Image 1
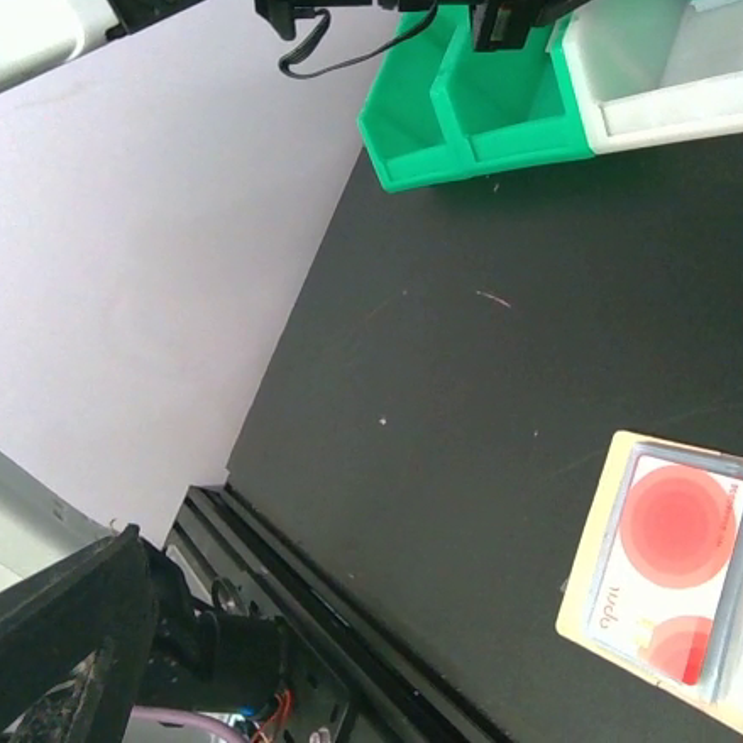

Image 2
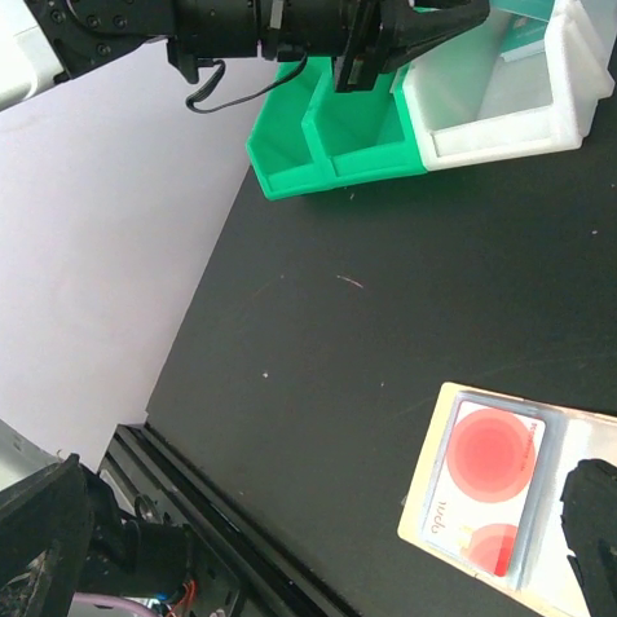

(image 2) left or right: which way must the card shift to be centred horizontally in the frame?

Left

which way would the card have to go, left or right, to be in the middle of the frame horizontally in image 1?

Left

